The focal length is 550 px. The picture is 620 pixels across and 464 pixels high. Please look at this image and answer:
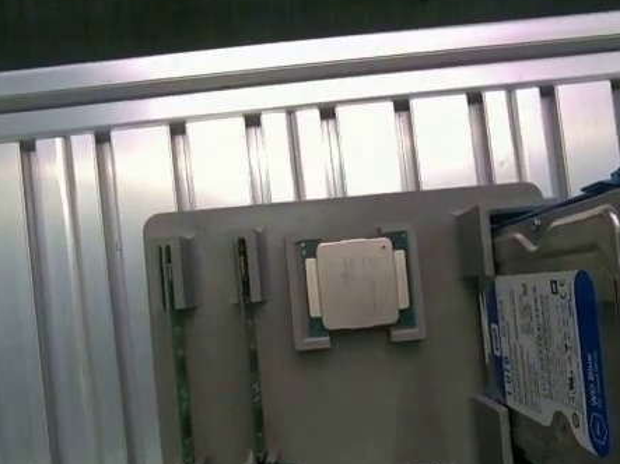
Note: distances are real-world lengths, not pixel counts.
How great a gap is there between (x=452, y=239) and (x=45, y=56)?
1093 millimetres

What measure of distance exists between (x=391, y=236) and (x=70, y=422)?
19.2cm

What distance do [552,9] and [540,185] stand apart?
103.9 centimetres

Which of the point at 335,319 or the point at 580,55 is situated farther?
the point at 580,55

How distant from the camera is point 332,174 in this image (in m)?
0.296

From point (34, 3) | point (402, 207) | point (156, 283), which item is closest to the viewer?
point (156, 283)

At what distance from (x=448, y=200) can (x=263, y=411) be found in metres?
0.144

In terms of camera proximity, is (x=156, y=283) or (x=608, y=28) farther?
(x=608, y=28)

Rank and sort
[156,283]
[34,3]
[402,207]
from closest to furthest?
1. [156,283]
2. [402,207]
3. [34,3]

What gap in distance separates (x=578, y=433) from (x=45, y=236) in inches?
10.48

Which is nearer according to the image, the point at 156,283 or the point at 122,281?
the point at 156,283

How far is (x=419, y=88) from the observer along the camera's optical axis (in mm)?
299

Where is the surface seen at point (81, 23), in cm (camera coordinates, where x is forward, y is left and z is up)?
(114.1, 45.4, 41.5)

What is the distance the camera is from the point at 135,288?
0.946 feet

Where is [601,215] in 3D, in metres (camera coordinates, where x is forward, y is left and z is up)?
(0.157, -0.084, 0.005)

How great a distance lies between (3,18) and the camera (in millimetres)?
1141

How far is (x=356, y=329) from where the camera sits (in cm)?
27.7

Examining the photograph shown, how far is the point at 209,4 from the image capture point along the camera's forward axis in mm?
1148

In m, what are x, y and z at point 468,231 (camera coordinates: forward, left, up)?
(0.264, -0.076, 0.000)

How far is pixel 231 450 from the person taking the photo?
270mm

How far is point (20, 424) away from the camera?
282 mm

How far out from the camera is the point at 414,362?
0.902 ft

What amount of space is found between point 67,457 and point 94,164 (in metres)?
0.155
